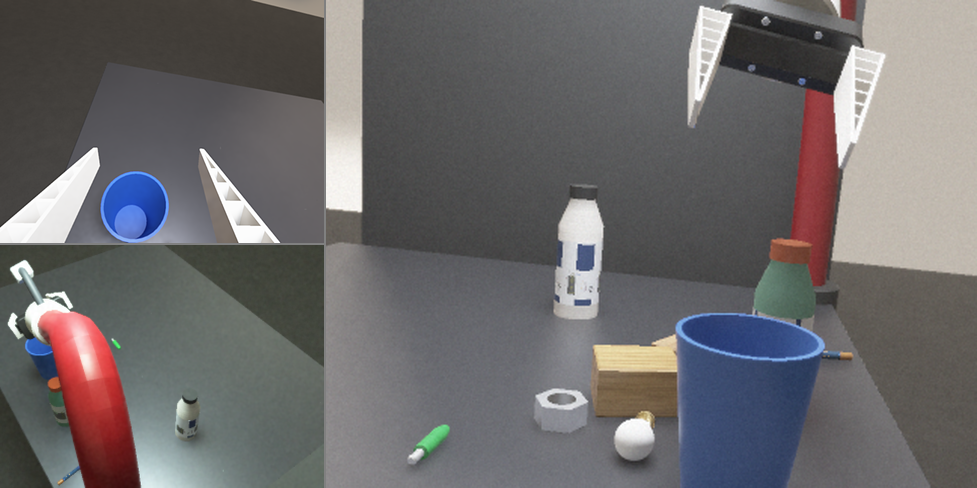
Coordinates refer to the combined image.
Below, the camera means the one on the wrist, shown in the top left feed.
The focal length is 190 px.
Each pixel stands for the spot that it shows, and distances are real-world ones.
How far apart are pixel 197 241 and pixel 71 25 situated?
7.248 feet

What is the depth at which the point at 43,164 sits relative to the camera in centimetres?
97.0

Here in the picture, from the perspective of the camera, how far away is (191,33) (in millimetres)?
2300

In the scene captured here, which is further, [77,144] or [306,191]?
[306,191]

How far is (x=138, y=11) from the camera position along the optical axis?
242.7 cm

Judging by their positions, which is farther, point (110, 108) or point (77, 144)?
point (110, 108)

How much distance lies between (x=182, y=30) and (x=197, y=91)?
6.784 feet

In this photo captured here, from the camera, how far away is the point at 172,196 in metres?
0.34

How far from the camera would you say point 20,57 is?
57.15 inches

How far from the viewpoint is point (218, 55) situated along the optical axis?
6.778 ft

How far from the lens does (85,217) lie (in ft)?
0.95

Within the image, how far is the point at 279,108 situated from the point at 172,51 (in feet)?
5.12

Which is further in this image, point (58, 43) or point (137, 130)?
point (58, 43)

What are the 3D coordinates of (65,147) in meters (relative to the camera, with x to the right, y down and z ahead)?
(-0.546, 0.144, 1.053)

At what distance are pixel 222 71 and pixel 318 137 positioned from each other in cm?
147.5

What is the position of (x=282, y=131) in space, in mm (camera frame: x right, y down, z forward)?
(321, 28, 499)

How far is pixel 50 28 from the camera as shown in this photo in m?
1.79
